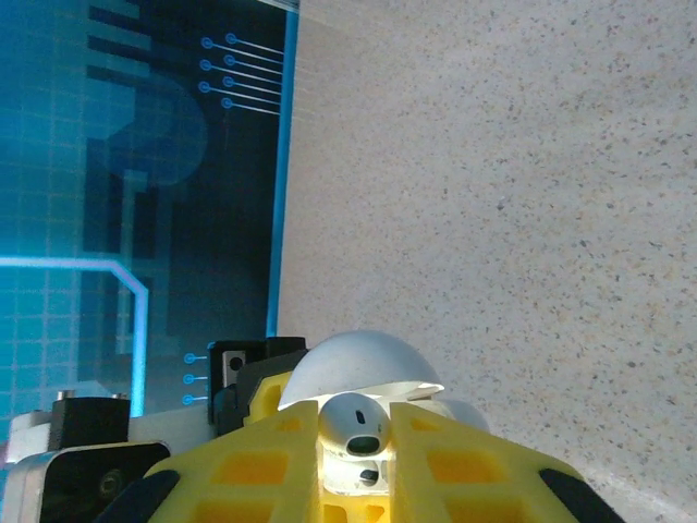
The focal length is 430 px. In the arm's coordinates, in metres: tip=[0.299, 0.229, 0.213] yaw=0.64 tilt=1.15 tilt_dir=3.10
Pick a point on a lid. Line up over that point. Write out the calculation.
Lid: pixel (359, 365)
Going straight down, the gripper lands: right of the picture
Gap right in the picture ≈ -0.003 m
Gap up in the picture ≈ 0.012 m
Picture right, in the arm's axes = (cos(yaw), sin(yaw)) = (cos(0.64), sin(0.64)) = (0.802, 0.597)
Picture up, in the arm's axes = (-sin(yaw), cos(yaw)) = (-0.597, 0.802)
Move = gap right × picture right + gap up × picture up = -0.003 × (0.802, 0.597) + 0.012 × (-0.597, 0.802) = (-0.010, 0.008) m
New position = tip + move = (0.299, 0.229) + (-0.010, 0.008) = (0.289, 0.237) m
Length of the move = √((-0.010)² + 0.008²) = 0.013 m
Lined up before moving (within 0.02 m)? 0.013 < 0.02, so yes
